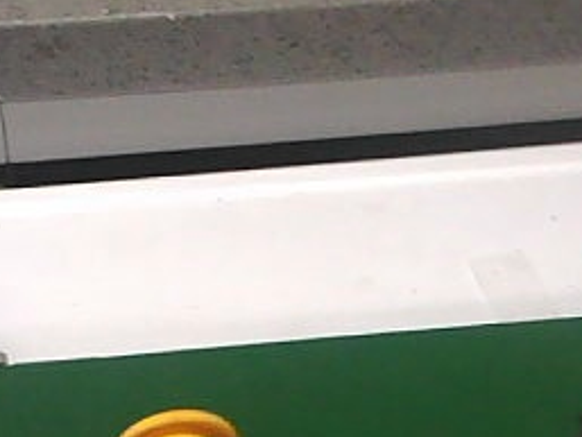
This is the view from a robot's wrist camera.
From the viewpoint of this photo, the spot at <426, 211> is 55.3 centimeters away.
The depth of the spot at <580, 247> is 54.0 centimeters.
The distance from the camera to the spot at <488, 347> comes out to 39.5 centimeters.
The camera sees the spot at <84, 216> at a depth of 53.4 centimeters.
